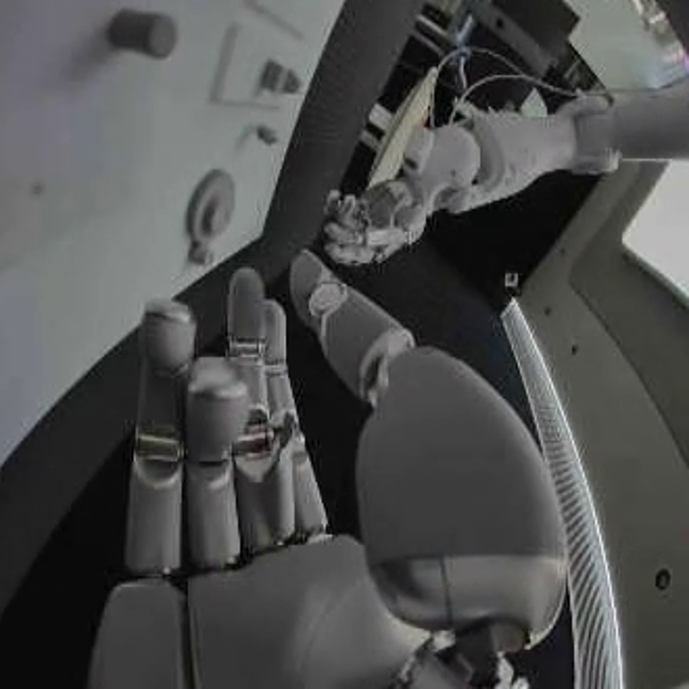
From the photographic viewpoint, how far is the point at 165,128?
148 mm

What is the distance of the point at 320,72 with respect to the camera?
0.306 metres

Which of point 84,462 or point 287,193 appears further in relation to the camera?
point 287,193

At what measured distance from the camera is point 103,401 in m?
0.215

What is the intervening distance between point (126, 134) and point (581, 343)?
2877 mm

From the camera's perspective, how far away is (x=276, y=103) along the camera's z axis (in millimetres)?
256

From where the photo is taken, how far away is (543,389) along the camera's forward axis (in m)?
2.282

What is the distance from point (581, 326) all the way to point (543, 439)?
2.927 ft

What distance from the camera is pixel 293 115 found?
30.9cm

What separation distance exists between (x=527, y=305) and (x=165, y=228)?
3.753 metres

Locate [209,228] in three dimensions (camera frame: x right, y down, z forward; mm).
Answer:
(-126, -90, 240)

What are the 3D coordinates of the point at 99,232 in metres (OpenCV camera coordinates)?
(-0.154, -0.061, 0.132)

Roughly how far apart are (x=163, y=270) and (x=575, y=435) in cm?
255.7

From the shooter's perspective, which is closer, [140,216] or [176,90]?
[176,90]

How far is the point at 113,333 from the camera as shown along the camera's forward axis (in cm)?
19.0

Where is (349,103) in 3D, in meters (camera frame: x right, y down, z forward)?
(0.014, -0.374, 0.473)

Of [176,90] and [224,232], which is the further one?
[224,232]

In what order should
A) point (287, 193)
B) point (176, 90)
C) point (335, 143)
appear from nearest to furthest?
point (176, 90) → point (287, 193) → point (335, 143)

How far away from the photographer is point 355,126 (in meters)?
0.594

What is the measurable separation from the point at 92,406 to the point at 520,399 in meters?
2.735

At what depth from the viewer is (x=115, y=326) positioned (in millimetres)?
190

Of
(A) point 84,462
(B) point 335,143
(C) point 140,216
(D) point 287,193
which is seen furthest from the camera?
(B) point 335,143

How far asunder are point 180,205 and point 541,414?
285.5cm
